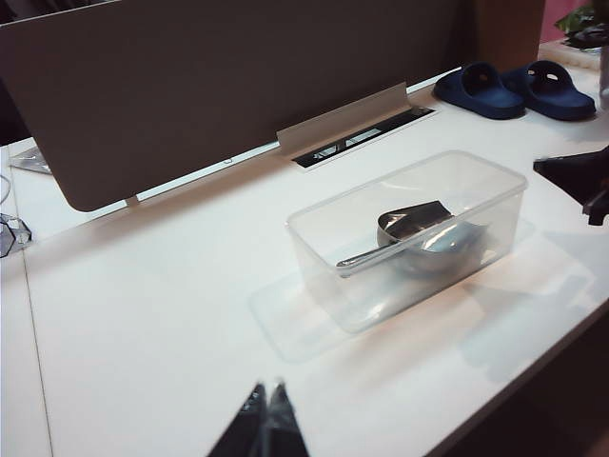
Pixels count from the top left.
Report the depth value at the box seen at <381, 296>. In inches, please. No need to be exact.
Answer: 20 inches
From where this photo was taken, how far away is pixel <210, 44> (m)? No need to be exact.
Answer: 0.78 meters
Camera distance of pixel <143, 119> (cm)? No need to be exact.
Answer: 78 centimeters
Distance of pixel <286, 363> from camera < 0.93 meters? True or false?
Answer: true
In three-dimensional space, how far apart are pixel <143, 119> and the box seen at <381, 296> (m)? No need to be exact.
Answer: 0.54 meters
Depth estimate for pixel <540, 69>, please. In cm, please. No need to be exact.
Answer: 99 centimeters
